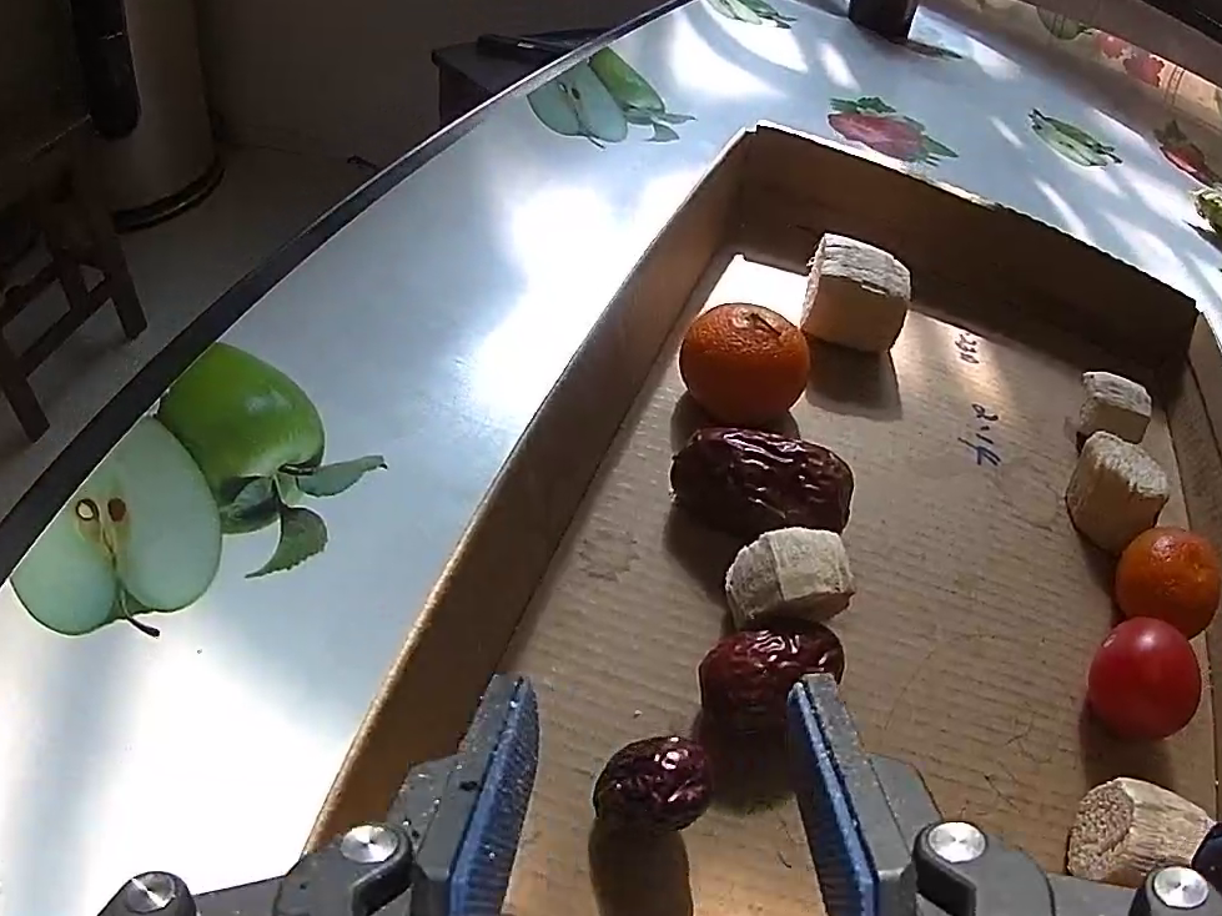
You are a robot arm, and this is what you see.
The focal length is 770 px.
> Rotating the image by a full turn, which half holds the shiny fruit-print cloth at [231, 453], right or left? Answer in JSON.
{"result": "left"}
> If this photo were cropped to just its right half, would most of the shiny fruit-print cloth at [231, 453] survive the crop? Answer in JSON.
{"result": "no"}
